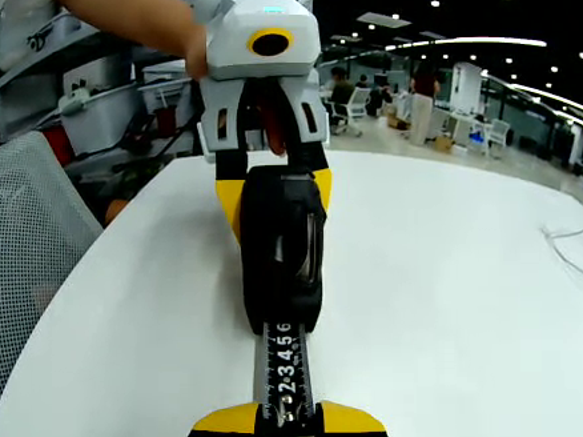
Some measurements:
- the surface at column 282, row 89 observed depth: 19.7 cm.
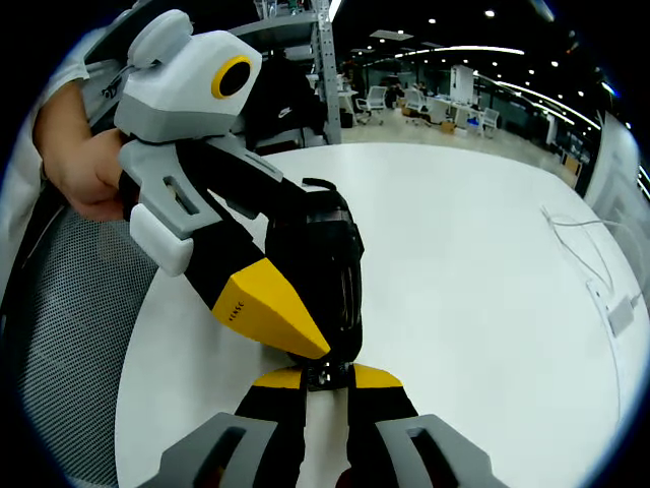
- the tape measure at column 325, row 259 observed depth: 8.8 cm.
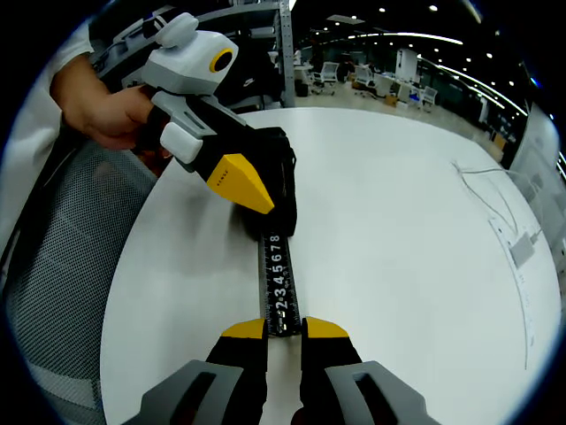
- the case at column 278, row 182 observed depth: 15.4 cm.
